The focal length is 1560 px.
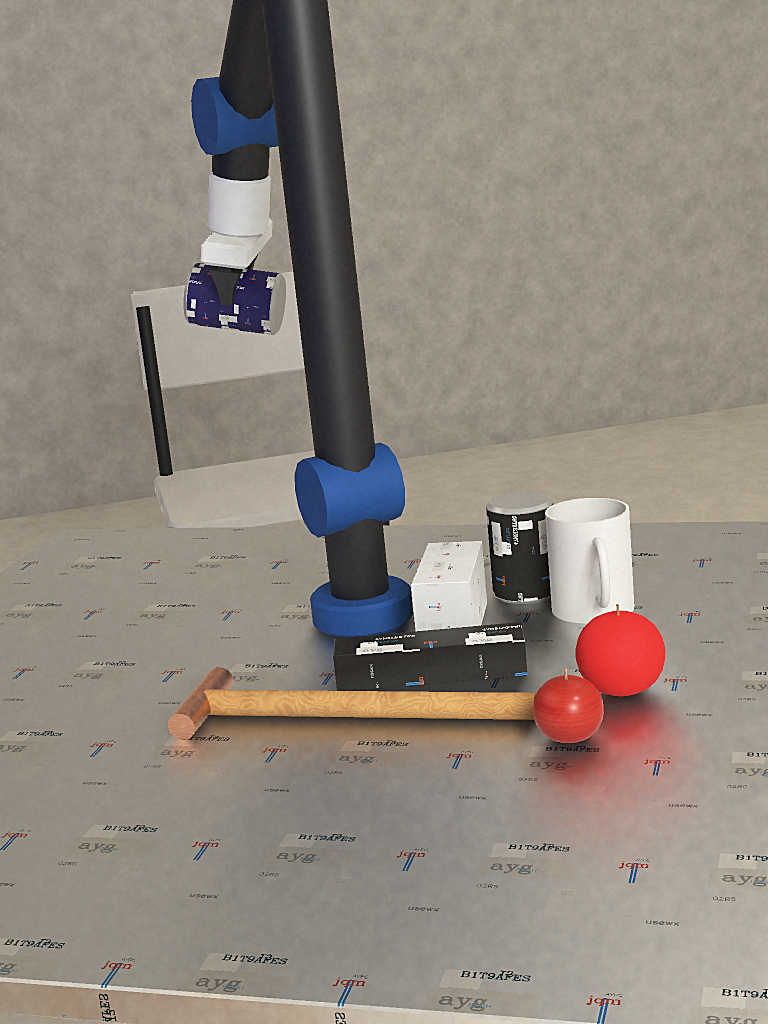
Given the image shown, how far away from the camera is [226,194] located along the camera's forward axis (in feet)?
5.85

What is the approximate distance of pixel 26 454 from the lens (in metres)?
4.78

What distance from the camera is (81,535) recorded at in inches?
84.27

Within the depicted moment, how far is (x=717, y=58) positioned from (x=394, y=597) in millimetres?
3742

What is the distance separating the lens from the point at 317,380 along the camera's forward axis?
1.62m

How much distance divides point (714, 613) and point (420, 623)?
0.31 meters

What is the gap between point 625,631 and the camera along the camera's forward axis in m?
1.43

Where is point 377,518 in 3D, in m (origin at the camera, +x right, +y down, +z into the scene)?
(-0.007, 0.007, 1.668)

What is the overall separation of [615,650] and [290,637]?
412 millimetres

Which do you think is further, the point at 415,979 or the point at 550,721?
the point at 550,721

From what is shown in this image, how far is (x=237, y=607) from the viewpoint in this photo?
180.1 centimetres

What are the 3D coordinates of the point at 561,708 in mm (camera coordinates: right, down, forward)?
(153, 170, 1350)

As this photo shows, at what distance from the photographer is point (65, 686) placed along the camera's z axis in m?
1.62

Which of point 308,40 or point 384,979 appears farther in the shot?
point 308,40

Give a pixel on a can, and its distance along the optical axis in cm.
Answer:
(247, 307), 183.8 cm

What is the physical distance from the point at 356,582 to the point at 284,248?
3.25 metres

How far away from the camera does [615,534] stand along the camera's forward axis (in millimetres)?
1625

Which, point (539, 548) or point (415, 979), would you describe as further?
point (539, 548)

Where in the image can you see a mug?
(589,558)
